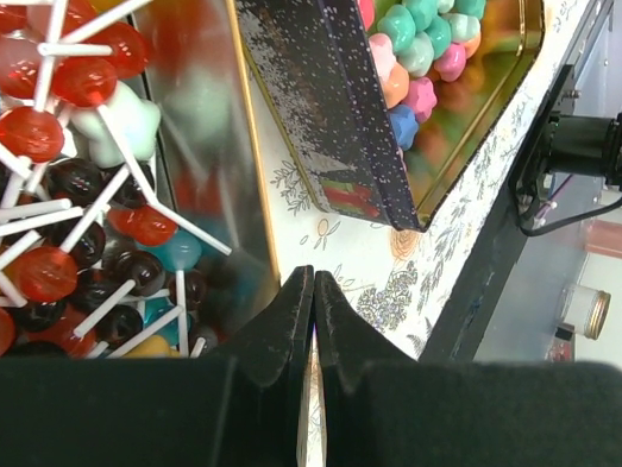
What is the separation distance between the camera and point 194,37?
0.389 feet

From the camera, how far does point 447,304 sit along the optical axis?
0.39 meters

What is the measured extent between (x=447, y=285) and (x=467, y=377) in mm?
359

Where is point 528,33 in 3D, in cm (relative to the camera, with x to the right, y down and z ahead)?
(12.4, -11.3, 25.8)

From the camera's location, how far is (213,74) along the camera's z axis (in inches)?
4.73

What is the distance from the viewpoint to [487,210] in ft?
1.35

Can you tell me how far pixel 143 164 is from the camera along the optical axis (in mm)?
136

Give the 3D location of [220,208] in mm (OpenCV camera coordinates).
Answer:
(-27, -8, 140)

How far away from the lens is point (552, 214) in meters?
0.60

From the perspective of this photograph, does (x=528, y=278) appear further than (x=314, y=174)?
Yes

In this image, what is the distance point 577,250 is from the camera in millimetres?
814

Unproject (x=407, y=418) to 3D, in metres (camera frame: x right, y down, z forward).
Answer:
(0.006, 0.012, 0.031)

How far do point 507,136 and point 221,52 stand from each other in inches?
14.28

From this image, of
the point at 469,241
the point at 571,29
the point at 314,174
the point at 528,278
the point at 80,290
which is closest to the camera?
the point at 80,290

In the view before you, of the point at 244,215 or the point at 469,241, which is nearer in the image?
the point at 244,215

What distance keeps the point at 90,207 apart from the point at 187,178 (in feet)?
0.10

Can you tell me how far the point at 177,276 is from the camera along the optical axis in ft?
0.50

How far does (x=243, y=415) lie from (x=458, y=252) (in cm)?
36.2

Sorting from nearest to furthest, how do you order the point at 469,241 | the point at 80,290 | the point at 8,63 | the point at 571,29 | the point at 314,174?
the point at 8,63, the point at 80,290, the point at 314,174, the point at 469,241, the point at 571,29

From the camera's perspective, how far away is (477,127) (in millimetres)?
243

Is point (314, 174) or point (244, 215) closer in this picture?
point (244, 215)

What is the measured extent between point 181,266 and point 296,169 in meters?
0.08
